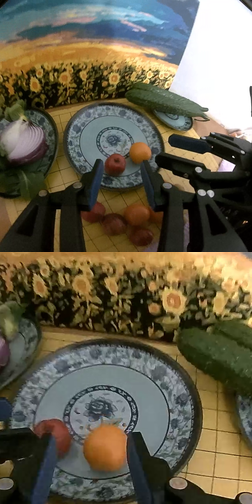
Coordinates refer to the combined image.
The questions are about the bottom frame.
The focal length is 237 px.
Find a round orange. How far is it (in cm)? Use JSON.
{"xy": [105, 447], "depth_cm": 16.2}
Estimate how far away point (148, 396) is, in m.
0.220
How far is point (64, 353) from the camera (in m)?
0.259
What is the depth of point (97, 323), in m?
0.303
